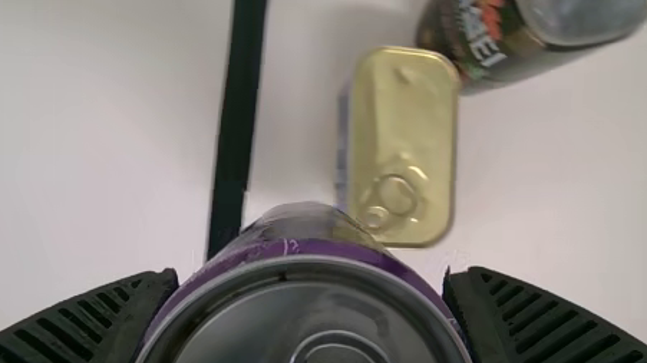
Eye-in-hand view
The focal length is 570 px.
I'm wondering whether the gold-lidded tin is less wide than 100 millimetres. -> Yes.
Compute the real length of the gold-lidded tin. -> About 97 millimetres.
